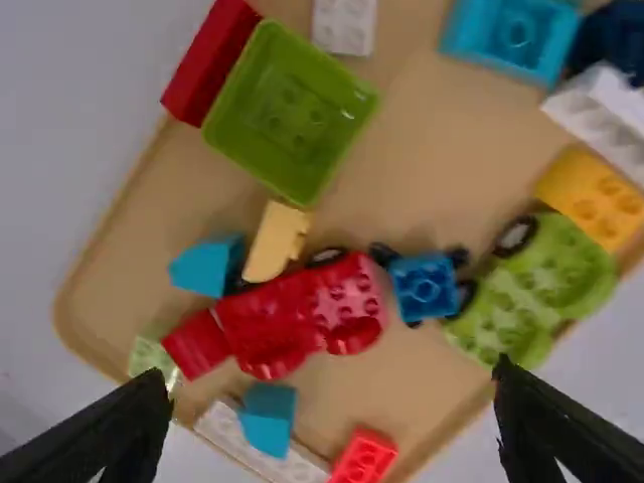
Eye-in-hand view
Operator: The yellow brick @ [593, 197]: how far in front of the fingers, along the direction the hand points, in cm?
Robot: The yellow brick @ [593, 197]: 12.9 centimeters.
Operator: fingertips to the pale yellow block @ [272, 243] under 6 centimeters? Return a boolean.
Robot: false
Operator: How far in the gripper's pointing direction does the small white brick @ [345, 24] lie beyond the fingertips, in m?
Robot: Roughly 0.167 meters ahead of the tips.
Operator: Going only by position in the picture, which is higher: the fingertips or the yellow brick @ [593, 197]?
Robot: In the picture, the yellow brick @ [593, 197] appears higher than the fingertips.
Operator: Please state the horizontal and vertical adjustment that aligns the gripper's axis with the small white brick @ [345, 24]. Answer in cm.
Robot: Go 0.7 centimeters right and 8.7 centimeters up.
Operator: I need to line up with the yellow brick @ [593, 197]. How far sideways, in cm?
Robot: Estimate: 14.1 centimeters right.
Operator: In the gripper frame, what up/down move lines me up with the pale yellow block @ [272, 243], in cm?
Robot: Shift 2.1 centimeters down.
